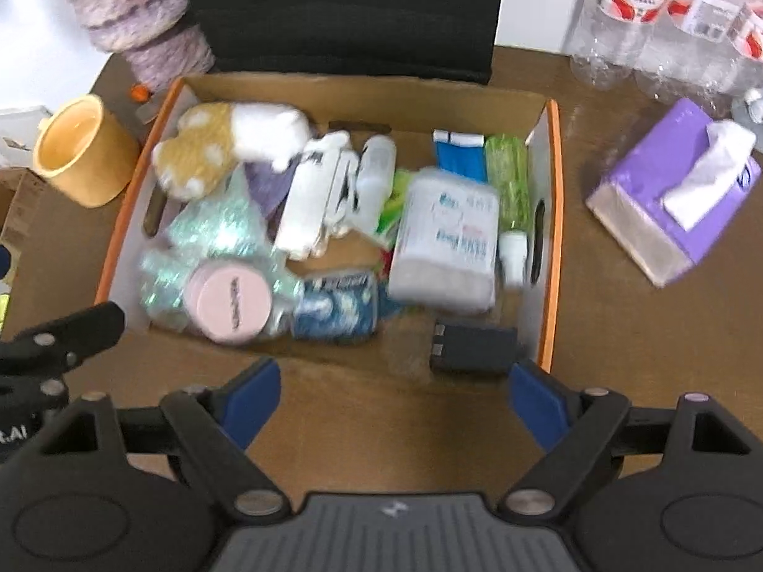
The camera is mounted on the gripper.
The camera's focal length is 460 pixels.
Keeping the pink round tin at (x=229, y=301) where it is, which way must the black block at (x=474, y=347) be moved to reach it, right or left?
left
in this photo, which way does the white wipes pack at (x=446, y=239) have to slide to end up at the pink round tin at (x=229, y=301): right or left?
left
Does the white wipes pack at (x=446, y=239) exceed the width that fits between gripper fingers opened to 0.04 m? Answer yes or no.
yes
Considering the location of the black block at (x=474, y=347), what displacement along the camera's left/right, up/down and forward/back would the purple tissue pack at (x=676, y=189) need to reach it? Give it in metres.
left 0.151 / down 0.104 / back 0.004
